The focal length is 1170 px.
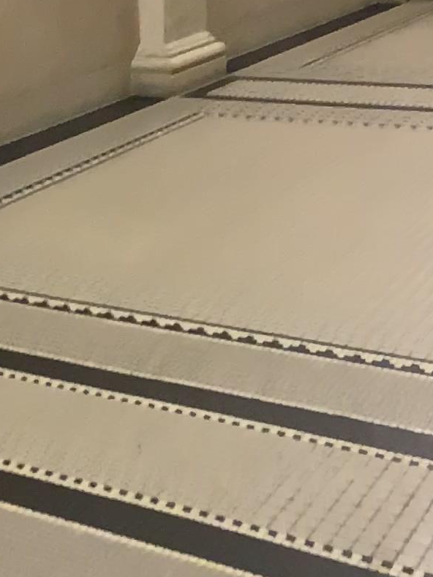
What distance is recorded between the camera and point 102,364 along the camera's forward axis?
3201 mm

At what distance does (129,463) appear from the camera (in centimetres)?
267

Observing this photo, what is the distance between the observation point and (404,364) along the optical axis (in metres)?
3.18

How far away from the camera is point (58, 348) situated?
130 inches

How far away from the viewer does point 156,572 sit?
227 centimetres

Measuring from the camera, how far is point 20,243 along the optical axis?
165 inches

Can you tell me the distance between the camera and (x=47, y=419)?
9.45ft

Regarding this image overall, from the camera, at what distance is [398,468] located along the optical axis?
8.71 ft
